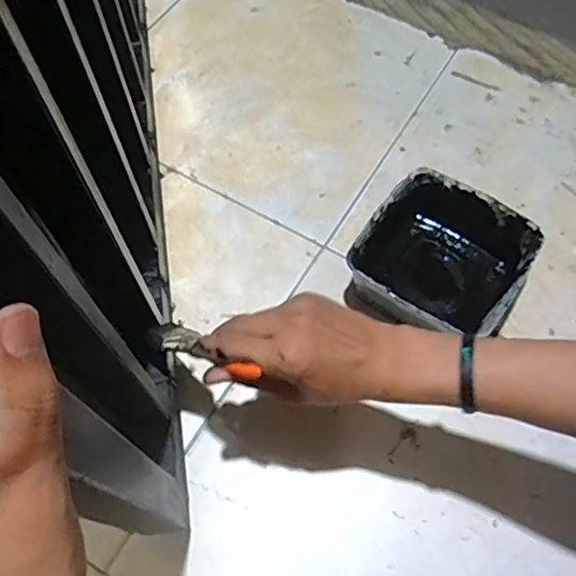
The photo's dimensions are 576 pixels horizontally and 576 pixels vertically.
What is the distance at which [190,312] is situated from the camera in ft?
2.096

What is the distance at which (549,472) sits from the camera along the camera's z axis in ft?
1.864

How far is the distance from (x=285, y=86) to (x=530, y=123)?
1.083ft

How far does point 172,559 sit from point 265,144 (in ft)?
1.614

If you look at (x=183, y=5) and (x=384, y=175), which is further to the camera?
(x=183, y=5)

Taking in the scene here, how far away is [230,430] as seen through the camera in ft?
1.921

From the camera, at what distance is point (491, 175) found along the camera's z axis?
731 millimetres

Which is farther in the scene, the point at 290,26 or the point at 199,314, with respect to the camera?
the point at 290,26

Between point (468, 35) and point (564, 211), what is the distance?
0.347 m

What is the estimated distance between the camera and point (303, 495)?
556 millimetres

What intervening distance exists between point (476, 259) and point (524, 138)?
206 mm

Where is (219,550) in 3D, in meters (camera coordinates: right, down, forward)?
(-0.062, 0.239, 0.533)

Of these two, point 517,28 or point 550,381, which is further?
point 517,28

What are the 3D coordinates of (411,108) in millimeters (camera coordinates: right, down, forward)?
(166, -240, 784)

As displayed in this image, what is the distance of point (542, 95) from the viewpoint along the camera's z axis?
80.1 cm

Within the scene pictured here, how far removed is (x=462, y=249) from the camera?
2.216ft

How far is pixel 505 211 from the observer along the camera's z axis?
62.3cm

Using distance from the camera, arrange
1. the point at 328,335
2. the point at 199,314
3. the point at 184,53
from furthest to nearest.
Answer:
the point at 184,53 > the point at 199,314 > the point at 328,335

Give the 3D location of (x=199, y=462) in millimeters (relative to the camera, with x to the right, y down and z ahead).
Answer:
(-86, 170, 570)

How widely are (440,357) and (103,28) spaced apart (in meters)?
0.770

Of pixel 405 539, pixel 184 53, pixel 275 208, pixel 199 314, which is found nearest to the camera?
pixel 405 539

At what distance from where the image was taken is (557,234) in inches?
27.07

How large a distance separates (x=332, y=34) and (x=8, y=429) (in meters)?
0.800
